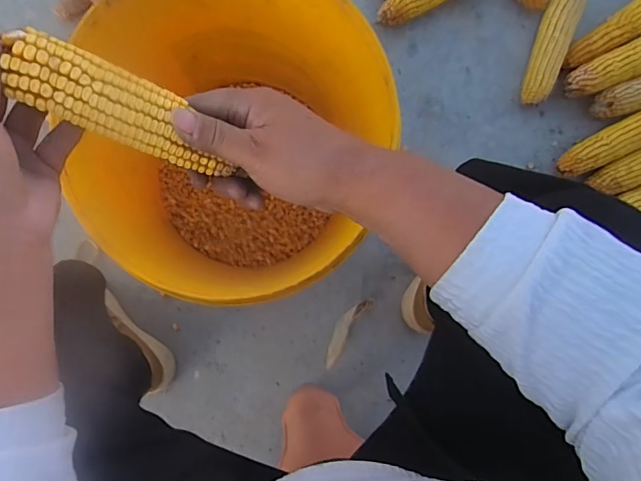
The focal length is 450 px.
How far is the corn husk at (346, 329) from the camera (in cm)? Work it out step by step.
Endpoints: (368, 299), (327, 370)
True span: about 13.1 cm
Span in the image = sqrt((368 - 327)^2 + (370 - 299)^2) = 82 px
Distance from the camera = focal length * true span / span in the image = 450 * 13.1 / 82 = 71.9 cm
